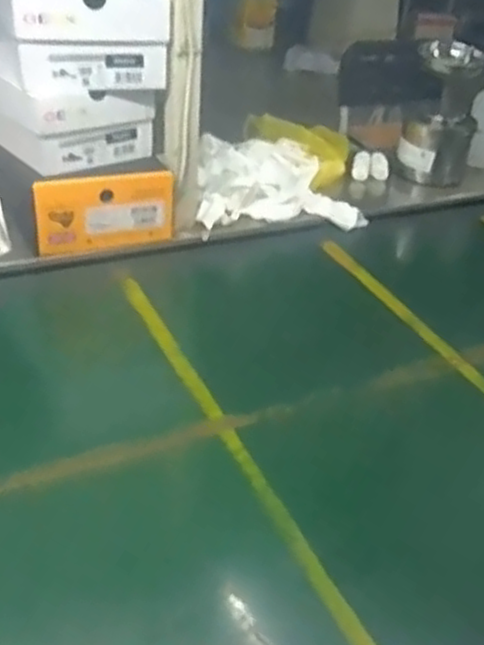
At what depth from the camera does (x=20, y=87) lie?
931 mm

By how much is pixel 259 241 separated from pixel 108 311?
284mm

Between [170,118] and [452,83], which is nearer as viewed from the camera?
[170,118]

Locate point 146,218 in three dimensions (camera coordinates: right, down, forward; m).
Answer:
(-0.140, -0.151, 1.061)

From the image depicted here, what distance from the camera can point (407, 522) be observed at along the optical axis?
0.779m

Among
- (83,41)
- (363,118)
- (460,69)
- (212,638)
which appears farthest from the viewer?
(363,118)

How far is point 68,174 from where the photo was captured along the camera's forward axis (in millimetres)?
1009

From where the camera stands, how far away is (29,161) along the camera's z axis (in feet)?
3.204

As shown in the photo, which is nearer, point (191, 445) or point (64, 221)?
point (191, 445)

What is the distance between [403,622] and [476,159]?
3.311ft

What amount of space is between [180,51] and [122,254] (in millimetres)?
293

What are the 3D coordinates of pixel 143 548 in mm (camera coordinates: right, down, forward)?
(-89, 204, 624)

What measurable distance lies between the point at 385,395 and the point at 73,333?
1.509 ft

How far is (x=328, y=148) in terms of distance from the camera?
1.353 m

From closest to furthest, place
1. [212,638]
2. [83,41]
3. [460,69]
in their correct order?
1. [212,638]
2. [83,41]
3. [460,69]

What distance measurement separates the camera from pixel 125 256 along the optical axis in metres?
1.075

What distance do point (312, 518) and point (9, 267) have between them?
1.753 ft

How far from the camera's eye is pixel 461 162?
133.5 cm

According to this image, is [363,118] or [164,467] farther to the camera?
[363,118]

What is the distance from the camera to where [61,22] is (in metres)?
0.913

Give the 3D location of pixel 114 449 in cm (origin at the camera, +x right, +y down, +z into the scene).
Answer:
(-13.5, 13.5, 74.1)

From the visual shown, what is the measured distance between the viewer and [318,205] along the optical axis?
122.1 cm
